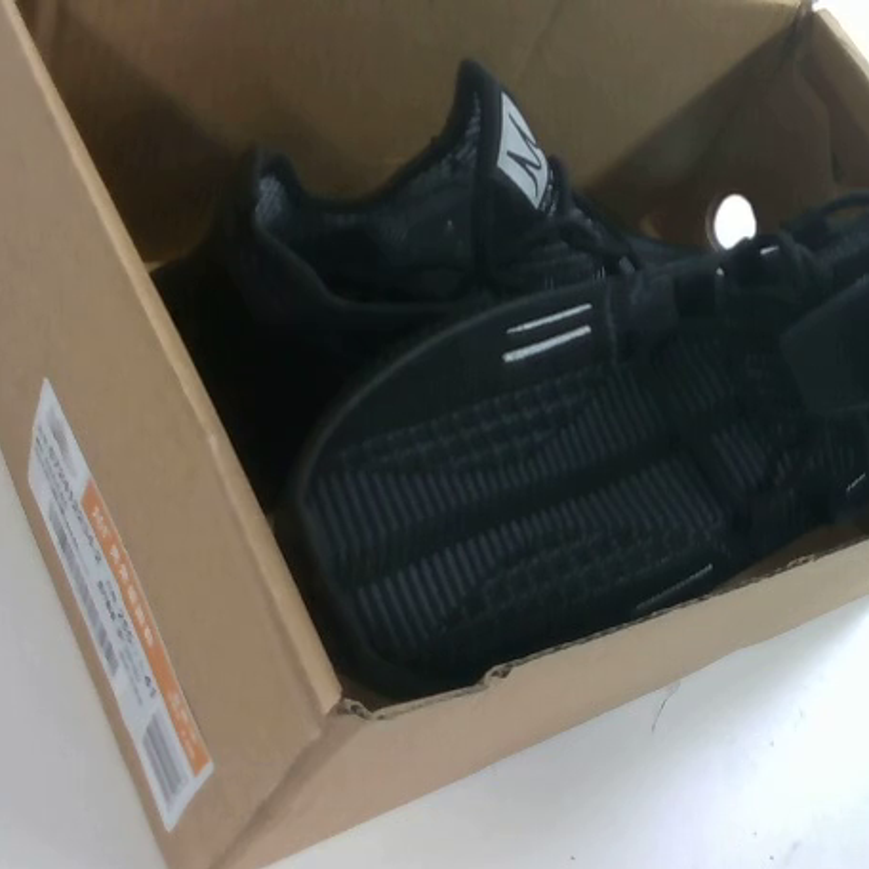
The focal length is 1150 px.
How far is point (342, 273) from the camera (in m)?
0.32
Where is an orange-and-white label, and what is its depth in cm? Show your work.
Pixel: (117, 605)
Edge pixels: (38, 412), (189, 796)
Span in the image = √((189 − 38)² + (796 − 412)²) = 413 px
True span ≈ 10.6 cm
Depth = focal length × true span / span in the image = 1150 × 10.6 / 413 = 29.5 cm
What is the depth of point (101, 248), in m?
0.23
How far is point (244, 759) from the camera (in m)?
0.24
